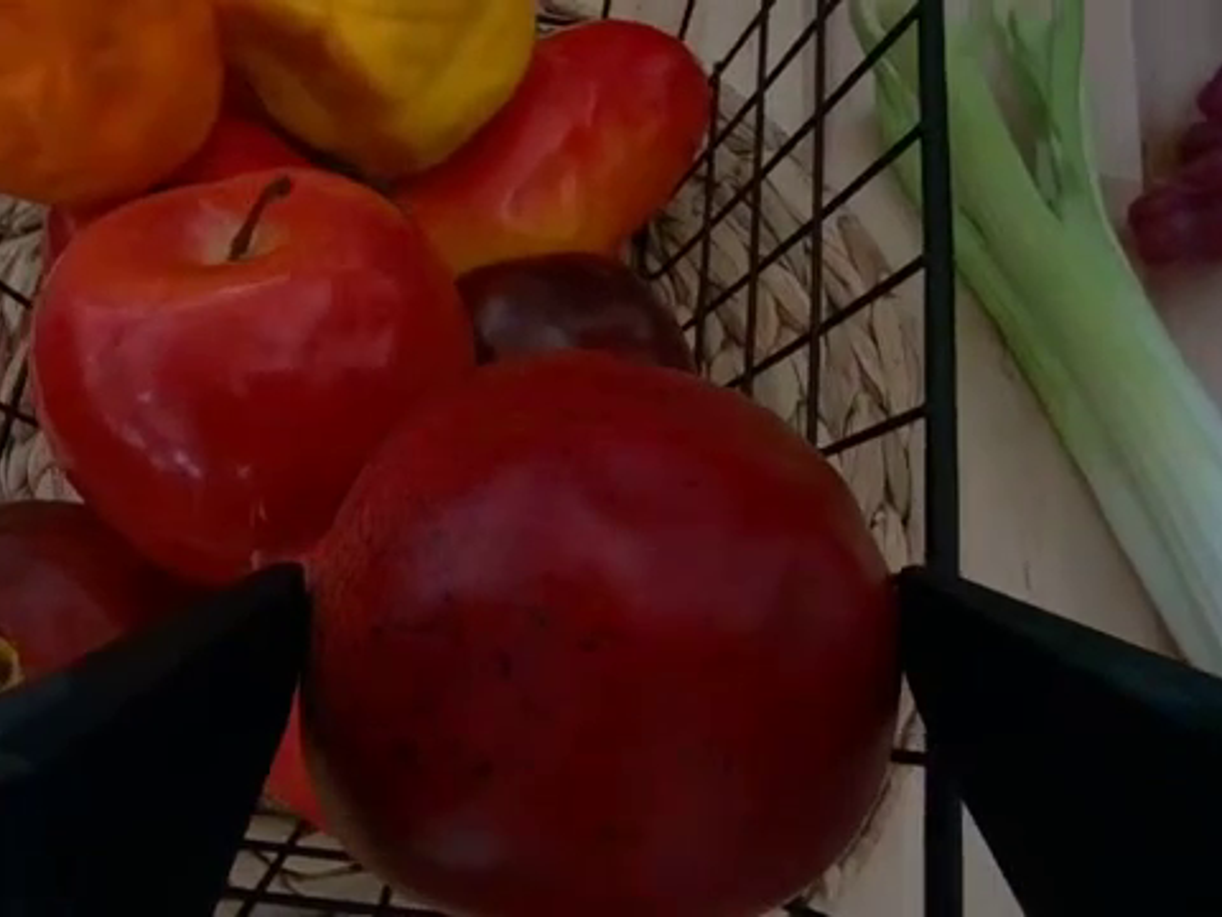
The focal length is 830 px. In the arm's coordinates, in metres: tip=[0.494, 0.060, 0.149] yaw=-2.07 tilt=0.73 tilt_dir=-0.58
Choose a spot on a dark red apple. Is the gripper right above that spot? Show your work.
Dark red apple: pixel (596, 648)
Where the gripper would land: (616, 610)
Offset right in the image ~ -0.006 m
Offset up in the image ~ -0.008 m
Image right, in the arm's axes = (cos(yaw), sin(yaw)) = (cos(-2.07), sin(-2.07)) = (-0.479, -0.878)
Image up, in the arm's axes = (-sin(yaw), cos(yaw)) = (0.878, -0.479)
Move = offset right * image right + offset up * image up = -0.006 * (-0.479, -0.878) + (-0.008) * (0.878, -0.479) = (-0.004, 0.009) m
New position = tip + move = (0.494, 0.060) + (-0.004, 0.009) = (0.490, 0.069) m
Length of the move = sqrt((-0.004)**2 + 0.009**2) = 0.010 m
Lined up (within 0.02 m)? 0.010 < 0.02, so yes
